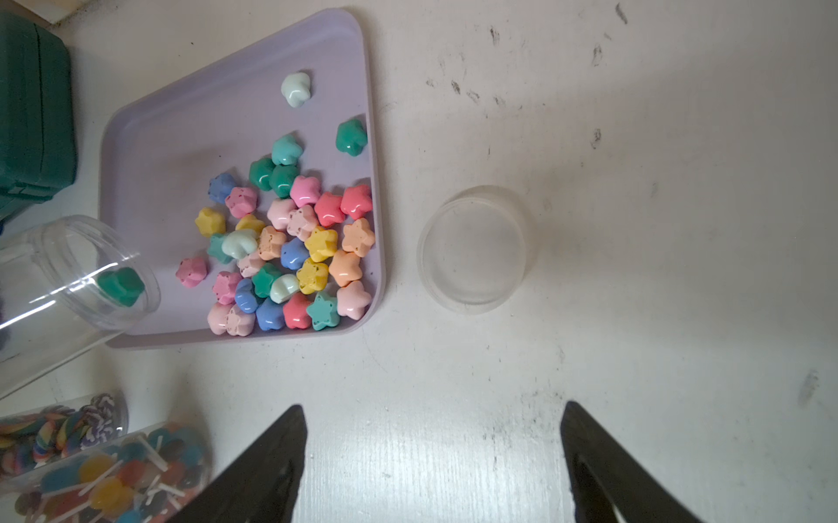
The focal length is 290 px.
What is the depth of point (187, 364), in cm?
25.9
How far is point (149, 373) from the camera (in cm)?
27.3
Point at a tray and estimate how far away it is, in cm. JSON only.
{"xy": [149, 149], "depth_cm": 29.7}
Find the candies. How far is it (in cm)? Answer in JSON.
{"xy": [290, 245], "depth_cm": 21.4}
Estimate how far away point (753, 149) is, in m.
0.144
